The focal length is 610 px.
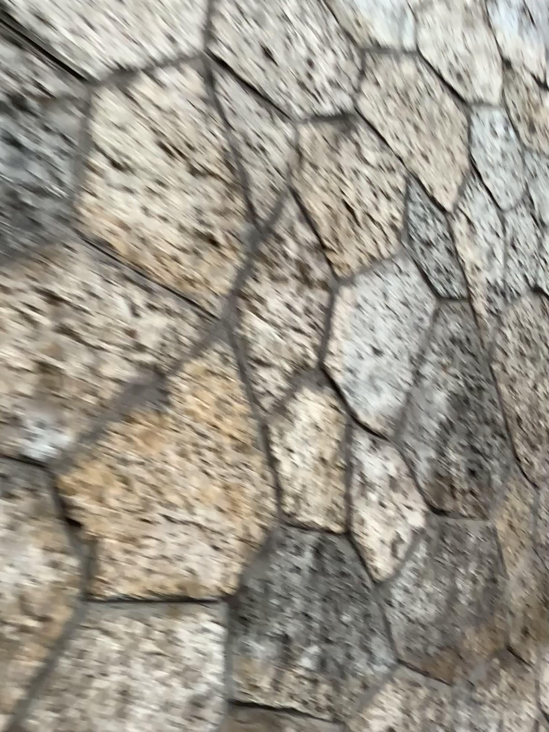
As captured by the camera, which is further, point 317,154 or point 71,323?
point 317,154

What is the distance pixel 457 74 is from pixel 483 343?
797 mm

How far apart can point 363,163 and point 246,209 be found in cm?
41

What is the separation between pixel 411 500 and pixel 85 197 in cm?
104

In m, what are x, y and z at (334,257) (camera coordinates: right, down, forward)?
(0.14, -0.23, 1.40)

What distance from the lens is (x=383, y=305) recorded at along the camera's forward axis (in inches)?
59.6

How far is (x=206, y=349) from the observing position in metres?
1.17

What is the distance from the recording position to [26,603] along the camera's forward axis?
927 millimetres

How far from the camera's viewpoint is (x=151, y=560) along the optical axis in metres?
1.07

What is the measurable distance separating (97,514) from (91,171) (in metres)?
0.58

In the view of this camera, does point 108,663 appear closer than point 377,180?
Yes

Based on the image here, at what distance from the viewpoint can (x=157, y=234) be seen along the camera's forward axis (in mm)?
1118

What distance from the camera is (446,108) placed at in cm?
175

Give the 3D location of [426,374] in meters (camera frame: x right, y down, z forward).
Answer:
(0.40, 0.04, 1.62)

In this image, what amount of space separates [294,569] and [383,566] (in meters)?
0.28

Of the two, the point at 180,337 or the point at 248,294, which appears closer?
the point at 180,337

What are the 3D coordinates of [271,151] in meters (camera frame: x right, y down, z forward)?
(0.00, -0.44, 1.31)

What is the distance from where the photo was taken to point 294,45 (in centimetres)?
137

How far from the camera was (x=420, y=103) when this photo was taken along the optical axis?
1.67 metres

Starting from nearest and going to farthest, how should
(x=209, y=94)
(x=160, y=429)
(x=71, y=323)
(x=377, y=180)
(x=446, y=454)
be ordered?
(x=71, y=323) → (x=160, y=429) → (x=209, y=94) → (x=377, y=180) → (x=446, y=454)

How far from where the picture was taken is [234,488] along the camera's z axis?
1.20m

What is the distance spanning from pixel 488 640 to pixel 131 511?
47.5 inches

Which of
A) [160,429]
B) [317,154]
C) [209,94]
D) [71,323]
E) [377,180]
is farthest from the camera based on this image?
[377,180]
